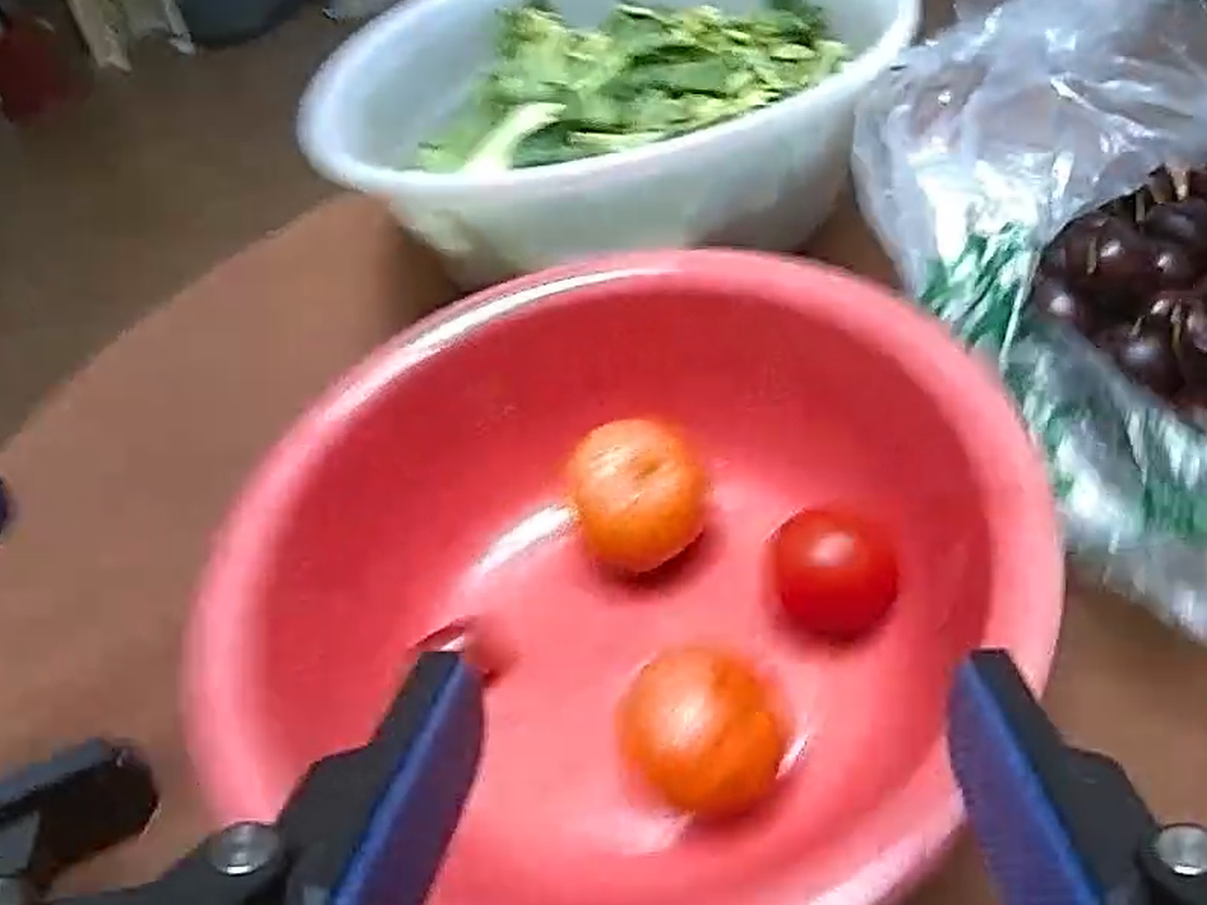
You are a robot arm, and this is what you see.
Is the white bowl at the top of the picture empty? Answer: No, it holds greens
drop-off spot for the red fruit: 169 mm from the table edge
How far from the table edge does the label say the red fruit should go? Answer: 169 mm
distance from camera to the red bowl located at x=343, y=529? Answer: About 9.2 inches from the camera.
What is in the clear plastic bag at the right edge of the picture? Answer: Dark round fruit with stems
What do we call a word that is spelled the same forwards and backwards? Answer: A word that reads the same in both directions is called a palindrome.
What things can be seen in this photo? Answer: Two bowls, leafy greens, small orange and red fruits, a plastic bag of dark fruit, gripper jaws
